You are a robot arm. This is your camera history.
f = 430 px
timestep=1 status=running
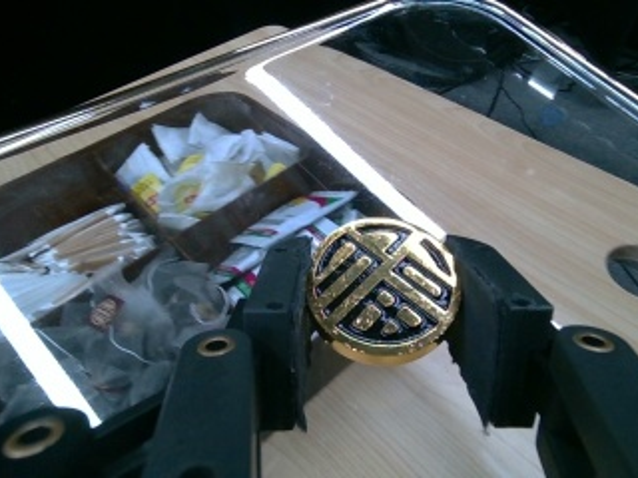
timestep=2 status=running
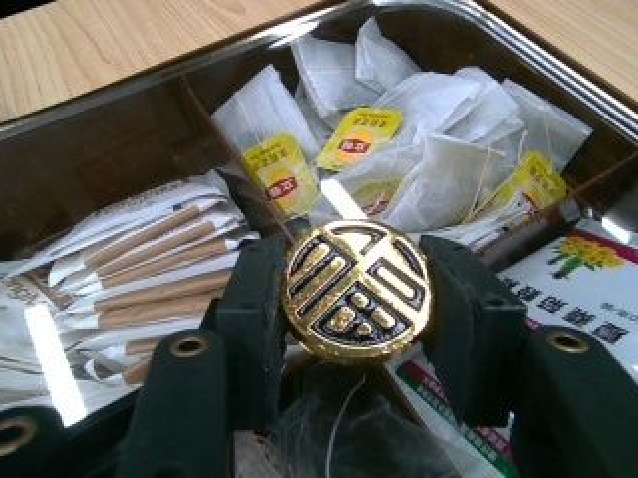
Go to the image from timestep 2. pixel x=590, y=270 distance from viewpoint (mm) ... 146
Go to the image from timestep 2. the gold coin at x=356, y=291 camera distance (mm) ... 90
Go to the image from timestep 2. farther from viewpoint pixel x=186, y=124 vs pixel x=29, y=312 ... pixel x=186, y=124
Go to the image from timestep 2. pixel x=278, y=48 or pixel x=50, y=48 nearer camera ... pixel x=278, y=48
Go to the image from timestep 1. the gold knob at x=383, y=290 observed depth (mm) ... 91
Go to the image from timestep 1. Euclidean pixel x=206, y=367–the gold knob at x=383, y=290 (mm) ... 42
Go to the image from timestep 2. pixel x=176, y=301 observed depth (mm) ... 134
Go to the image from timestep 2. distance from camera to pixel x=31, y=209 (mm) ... 178
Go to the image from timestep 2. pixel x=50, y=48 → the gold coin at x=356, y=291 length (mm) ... 291
